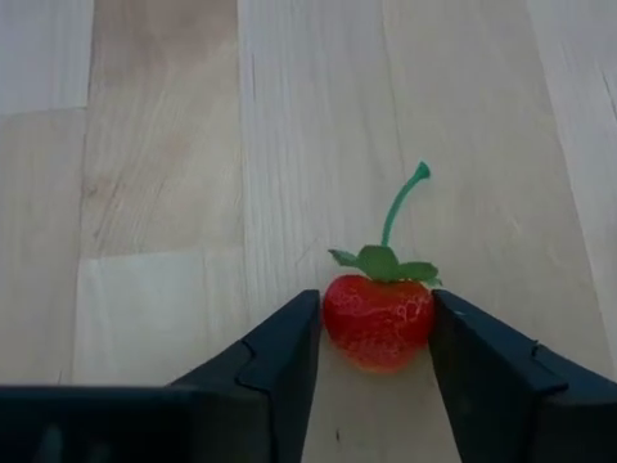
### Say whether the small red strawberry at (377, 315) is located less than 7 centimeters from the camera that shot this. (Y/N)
N

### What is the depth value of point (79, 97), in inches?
5.3 inches

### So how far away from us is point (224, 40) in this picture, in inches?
5.3 inches

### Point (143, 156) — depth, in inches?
5.0 inches

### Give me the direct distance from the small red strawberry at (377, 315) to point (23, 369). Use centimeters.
9.4 centimeters

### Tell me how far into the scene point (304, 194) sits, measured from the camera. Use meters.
0.119 meters

